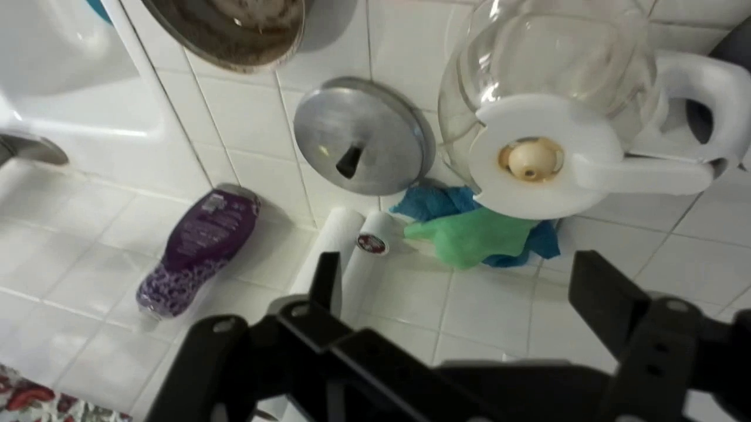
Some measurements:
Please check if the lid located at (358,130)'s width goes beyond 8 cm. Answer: yep
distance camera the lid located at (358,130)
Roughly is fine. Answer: 0.47 m
